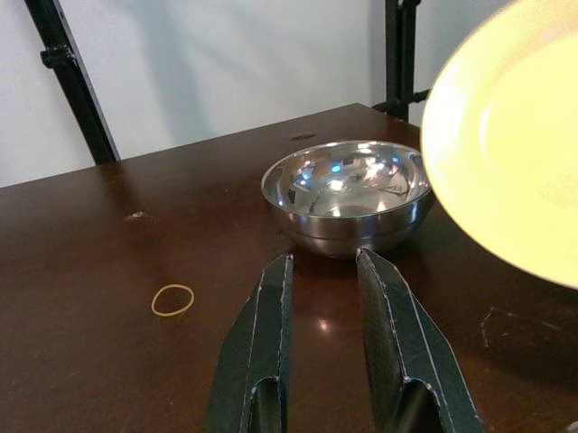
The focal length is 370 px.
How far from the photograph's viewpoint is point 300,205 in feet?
1.227

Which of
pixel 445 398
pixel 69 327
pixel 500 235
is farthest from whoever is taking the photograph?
pixel 69 327

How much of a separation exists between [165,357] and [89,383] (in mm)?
55

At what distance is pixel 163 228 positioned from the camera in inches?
17.69

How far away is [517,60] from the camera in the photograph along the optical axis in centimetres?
25.7

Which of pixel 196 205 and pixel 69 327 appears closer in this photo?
pixel 69 327

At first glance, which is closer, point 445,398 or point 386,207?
point 445,398

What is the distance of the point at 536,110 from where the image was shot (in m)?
0.247

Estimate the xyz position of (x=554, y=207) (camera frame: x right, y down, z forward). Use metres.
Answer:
(0.163, -0.003, 0.227)

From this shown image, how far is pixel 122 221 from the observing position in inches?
19.00

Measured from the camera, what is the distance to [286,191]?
0.374 meters

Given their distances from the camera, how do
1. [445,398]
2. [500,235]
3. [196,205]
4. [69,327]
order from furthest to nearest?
[196,205] > [69,327] > [500,235] > [445,398]

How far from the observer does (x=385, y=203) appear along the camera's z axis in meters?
0.367

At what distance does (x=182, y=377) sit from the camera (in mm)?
258

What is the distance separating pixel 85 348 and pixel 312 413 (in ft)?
0.645

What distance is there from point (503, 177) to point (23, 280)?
465 mm

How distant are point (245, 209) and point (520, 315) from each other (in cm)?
30.9

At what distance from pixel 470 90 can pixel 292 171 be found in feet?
0.616

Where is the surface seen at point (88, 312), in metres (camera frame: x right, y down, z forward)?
(-0.187, 0.091, 0.331)

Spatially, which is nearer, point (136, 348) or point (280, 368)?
point (280, 368)

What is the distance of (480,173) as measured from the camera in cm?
24.7

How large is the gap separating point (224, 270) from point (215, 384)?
29.8 cm

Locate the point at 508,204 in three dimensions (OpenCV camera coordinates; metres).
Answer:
(0.139, -0.006, 0.235)
